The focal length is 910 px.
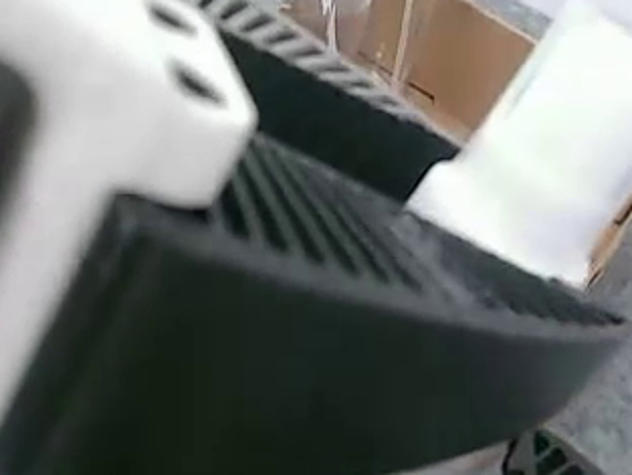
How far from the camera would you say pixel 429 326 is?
67 mm

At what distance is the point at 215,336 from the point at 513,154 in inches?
2.02

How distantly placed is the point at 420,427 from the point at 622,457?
27.4 centimetres

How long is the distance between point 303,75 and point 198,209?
0.166 ft

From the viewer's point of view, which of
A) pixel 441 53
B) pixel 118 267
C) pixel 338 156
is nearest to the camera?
pixel 118 267

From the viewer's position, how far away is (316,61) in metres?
0.111

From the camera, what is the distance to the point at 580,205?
97 millimetres

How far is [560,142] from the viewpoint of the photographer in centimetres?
9.6

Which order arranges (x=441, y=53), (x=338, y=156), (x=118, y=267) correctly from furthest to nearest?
(x=441, y=53), (x=338, y=156), (x=118, y=267)

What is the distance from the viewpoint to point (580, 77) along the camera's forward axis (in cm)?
9.5

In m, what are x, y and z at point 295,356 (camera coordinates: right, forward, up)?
(-0.001, 0.063, -0.008)

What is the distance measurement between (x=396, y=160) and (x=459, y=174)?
0.033 ft

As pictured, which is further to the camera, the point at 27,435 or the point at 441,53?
the point at 441,53

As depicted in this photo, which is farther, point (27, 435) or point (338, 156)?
point (338, 156)

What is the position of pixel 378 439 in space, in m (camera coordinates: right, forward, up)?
(0.005, 0.069, -0.016)

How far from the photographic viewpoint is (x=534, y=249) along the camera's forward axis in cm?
10.0

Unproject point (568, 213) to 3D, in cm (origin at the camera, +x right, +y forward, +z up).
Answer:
(2.7, 9.7, 0.3)

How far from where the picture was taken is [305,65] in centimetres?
10.9

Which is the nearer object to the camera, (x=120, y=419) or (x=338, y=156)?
(x=120, y=419)

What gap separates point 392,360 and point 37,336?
0.025 m

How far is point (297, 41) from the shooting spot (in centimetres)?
11.4

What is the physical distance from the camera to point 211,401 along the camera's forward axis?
62 mm

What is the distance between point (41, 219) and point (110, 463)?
0.054 feet
